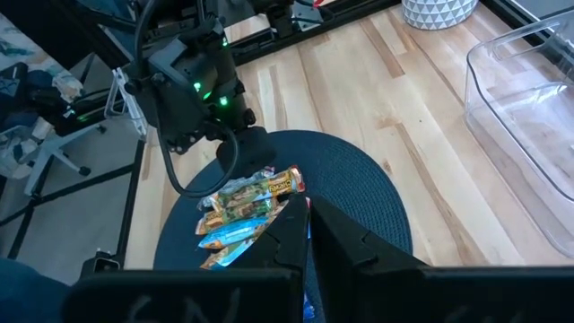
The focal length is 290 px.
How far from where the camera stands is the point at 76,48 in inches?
120.61

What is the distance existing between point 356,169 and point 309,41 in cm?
34.9

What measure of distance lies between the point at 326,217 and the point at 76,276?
1950 millimetres

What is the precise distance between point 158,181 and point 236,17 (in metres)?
2.107

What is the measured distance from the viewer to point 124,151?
2.026m

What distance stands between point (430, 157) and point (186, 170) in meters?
0.416

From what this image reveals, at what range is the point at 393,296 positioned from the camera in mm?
46

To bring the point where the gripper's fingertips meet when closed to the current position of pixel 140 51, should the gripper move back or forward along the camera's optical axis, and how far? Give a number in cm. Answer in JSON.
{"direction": "forward", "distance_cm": 14.0}

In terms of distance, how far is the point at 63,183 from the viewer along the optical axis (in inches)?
80.56

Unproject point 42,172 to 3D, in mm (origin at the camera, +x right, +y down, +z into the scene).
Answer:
(-1785, 97, 2126)

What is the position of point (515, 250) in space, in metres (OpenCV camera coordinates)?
(0.258, 0.102, 0.324)

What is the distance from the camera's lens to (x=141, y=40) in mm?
259

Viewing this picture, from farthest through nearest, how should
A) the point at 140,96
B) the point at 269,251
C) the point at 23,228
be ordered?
the point at 23,228 → the point at 140,96 → the point at 269,251

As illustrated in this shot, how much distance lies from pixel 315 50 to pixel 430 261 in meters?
0.461

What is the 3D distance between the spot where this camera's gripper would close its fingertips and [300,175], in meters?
0.313

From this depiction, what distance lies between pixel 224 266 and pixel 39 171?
7.822 feet

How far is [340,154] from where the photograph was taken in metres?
0.456

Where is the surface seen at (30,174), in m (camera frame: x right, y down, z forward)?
(-1.958, 0.115, 2.218)

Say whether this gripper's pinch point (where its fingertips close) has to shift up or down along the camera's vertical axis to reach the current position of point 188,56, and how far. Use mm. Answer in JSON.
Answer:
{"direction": "up", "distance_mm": 115}

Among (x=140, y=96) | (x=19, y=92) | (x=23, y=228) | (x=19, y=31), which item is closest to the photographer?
(x=140, y=96)

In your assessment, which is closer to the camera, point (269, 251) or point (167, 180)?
point (269, 251)

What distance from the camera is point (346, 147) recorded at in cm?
46.0

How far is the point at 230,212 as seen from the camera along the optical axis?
0.424 meters

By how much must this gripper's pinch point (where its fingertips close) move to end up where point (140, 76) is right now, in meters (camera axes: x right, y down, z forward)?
(-0.135, -0.090, 0.141)

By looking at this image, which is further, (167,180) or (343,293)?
(167,180)

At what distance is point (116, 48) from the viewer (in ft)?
1.993

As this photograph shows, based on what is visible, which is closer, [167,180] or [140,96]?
[140,96]
